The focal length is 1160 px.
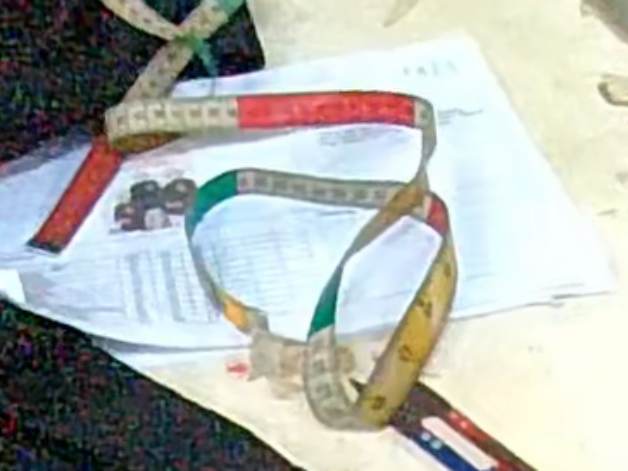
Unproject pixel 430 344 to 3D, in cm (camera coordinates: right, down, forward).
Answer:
(5.0, 4.7, 49.8)

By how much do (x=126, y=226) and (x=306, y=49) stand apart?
175 millimetres

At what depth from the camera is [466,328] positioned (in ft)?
1.696

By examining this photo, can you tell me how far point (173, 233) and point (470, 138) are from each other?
0.553 ft

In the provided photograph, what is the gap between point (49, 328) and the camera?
1.602 feet

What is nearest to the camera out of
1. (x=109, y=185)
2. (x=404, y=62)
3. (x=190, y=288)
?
(x=190, y=288)

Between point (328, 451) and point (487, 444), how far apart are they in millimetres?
64

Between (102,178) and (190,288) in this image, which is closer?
(190,288)

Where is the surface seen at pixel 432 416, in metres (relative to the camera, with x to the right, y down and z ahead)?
(0.048, 0.075, 0.477)

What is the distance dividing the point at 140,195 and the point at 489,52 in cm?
22.6

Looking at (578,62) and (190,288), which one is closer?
(190,288)

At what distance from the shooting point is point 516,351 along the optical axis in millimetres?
508

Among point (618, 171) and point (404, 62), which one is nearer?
point (618, 171)

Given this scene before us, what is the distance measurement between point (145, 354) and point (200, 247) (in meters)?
0.077

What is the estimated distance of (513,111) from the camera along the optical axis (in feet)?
2.074

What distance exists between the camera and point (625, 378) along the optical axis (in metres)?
0.494

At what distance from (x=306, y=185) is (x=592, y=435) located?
0.610ft

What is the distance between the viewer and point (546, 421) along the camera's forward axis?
479 mm

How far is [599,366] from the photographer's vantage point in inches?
19.66

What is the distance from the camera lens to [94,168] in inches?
23.32

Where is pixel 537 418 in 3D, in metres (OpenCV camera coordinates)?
(0.092, 0.075, 0.480)

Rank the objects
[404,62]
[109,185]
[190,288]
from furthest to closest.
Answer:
[404,62]
[109,185]
[190,288]

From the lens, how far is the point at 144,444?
18.29 inches
